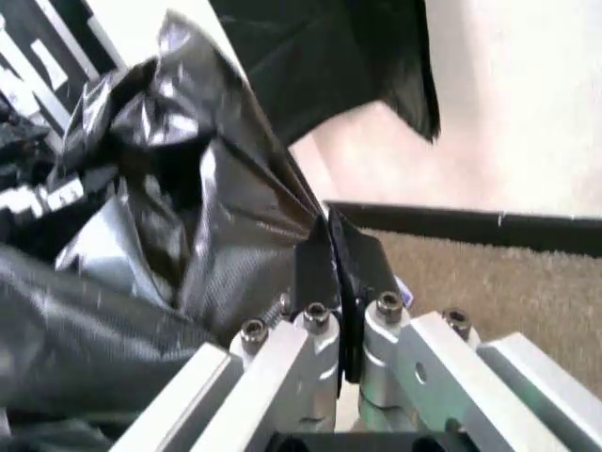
The real-world distance between the point at 75,185 and the point at 558,38 is approximately 46.3 centimetres.
In camera coordinates, the point at 291,107 has a depth of 48.1 centimetres.
distance from the point at 404,66 to the point at 483,124 is roughly 13.4 centimetres
